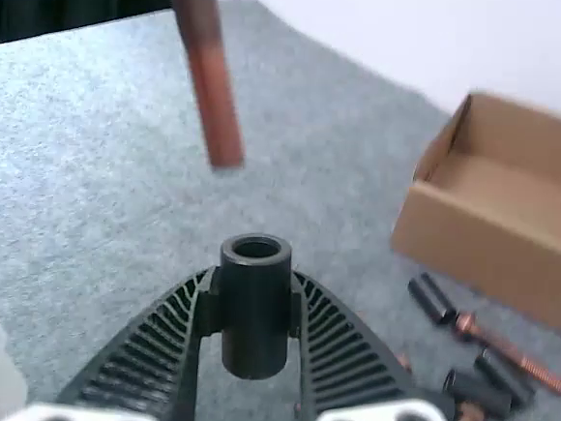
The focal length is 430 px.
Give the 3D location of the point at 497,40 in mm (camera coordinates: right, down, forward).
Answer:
(230, -180, 461)

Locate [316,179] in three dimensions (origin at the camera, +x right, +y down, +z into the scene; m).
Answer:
(0.034, -0.029, 0.413)

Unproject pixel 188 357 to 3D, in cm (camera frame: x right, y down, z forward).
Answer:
(-2.0, 3.2, 9.5)

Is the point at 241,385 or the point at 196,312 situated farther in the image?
the point at 241,385

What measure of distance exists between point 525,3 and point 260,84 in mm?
290

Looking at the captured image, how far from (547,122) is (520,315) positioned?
0.195m

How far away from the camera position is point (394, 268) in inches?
13.59

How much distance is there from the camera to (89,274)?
12.36 inches

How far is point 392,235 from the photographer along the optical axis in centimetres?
34.9

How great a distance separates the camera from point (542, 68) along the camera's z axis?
0.441 meters

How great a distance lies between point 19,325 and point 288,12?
22.35 inches

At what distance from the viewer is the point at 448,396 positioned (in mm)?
264

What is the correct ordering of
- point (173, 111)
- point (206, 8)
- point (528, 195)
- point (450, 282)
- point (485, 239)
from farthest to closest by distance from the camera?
point (173, 111), point (528, 195), point (450, 282), point (485, 239), point (206, 8)

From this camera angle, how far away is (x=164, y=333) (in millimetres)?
100

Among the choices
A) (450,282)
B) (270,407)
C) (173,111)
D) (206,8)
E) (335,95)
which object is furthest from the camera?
(335,95)

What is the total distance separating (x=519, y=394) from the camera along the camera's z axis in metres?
0.266

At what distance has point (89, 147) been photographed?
0.417 metres

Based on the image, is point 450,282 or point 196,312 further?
point 450,282

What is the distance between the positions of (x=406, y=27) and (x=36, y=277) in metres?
0.479

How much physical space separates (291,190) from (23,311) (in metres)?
0.227

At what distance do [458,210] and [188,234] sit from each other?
0.203 metres

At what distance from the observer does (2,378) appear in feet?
0.645

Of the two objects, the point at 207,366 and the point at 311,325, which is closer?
the point at 311,325
